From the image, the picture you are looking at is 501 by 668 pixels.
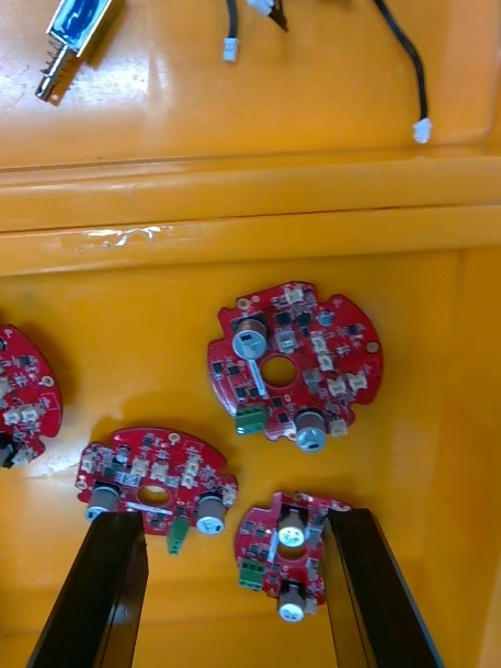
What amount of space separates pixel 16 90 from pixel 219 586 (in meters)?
0.316

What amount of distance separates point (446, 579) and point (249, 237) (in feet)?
0.827

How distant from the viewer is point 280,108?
0.621 ft

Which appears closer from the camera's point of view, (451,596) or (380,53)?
(380,53)

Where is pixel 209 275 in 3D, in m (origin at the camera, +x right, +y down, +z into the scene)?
(-0.020, -0.029, 0.216)

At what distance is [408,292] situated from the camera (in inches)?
8.84

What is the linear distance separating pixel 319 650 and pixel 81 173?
1.077ft

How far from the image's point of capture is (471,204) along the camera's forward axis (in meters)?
0.148

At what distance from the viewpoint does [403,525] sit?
288 millimetres

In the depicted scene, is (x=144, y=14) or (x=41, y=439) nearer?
(x=144, y=14)

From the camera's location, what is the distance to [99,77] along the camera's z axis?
0.180 metres

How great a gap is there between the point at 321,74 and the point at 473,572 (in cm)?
26.5

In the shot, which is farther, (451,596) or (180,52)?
(451,596)

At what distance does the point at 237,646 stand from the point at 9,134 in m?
0.341

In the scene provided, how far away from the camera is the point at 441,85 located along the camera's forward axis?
0.190m

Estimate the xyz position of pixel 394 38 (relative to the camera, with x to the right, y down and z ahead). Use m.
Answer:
(0.062, -0.127, 0.181)

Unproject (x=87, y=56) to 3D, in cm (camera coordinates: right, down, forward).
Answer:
(-6.8, -11.6, 17.2)

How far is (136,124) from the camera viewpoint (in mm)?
188

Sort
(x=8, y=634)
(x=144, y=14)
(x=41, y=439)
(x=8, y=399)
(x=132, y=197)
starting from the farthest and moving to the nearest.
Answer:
(x=8, y=634) → (x=41, y=439) → (x=8, y=399) → (x=144, y=14) → (x=132, y=197)

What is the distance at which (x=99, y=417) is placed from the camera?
24.3 centimetres

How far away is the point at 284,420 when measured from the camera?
0.243m

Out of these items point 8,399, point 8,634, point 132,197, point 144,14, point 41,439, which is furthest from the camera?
point 8,634

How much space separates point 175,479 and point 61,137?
0.188 metres
